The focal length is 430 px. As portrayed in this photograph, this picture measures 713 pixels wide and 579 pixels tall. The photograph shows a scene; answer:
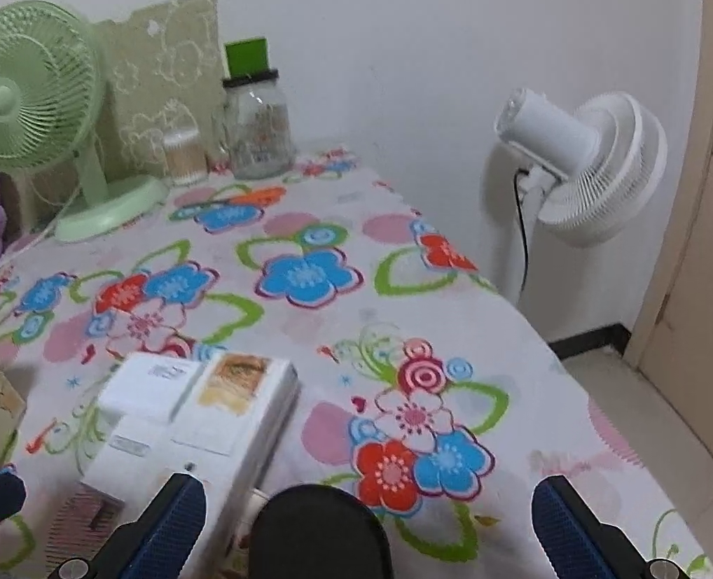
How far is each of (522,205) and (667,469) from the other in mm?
843

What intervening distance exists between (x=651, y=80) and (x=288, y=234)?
92.7cm

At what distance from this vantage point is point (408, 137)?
0.714 metres

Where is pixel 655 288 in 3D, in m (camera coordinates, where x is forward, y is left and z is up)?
(1.033, -0.858, 0.039)

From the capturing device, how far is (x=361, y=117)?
0.674 meters

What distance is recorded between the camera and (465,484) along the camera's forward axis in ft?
0.569

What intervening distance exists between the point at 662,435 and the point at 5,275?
1.486 m

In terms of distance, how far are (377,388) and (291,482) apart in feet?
0.232

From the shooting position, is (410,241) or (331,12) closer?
(410,241)

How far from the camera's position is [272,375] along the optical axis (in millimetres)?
196

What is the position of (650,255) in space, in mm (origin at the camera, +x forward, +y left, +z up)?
(1024, -830, 130)

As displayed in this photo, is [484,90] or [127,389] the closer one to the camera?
[127,389]

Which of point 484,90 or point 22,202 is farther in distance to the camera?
point 484,90

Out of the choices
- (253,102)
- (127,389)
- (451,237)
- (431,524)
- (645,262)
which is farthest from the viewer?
(645,262)

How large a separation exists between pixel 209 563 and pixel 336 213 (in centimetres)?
34.2

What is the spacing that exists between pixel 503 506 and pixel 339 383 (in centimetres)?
11.0

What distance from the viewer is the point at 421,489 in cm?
17.4

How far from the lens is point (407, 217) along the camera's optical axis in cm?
40.7

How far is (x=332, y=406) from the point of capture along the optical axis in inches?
8.59

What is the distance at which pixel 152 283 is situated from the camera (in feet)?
1.128

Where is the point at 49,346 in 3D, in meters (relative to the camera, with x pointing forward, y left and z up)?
(0.286, 0.251, -0.036)

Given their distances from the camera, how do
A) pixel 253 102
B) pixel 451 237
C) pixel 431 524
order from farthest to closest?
1. pixel 451 237
2. pixel 253 102
3. pixel 431 524

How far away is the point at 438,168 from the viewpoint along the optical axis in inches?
29.89
